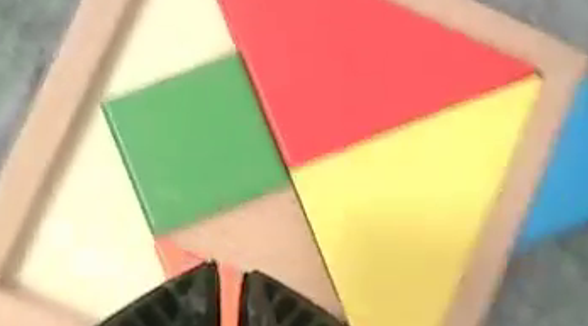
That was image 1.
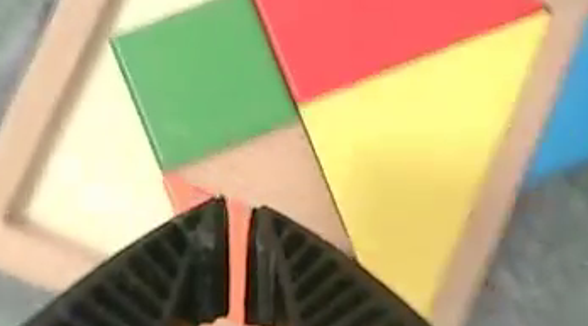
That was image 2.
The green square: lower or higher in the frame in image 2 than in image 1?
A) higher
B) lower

A

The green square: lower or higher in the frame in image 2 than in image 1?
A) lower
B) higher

B

